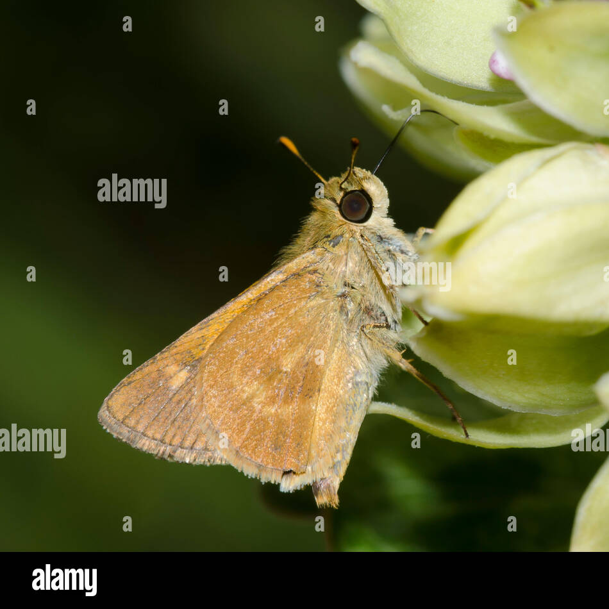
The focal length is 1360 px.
What's the distance from my viewpoint to the green flower bud near (561, 241)? No need to be exact. Tell me briefly. That's 7 centimeters.
What's the distance from my viewpoint to the flower petal near (502, 427)? No need to be exact. Tell me briefly. Depth: 8 centimeters.
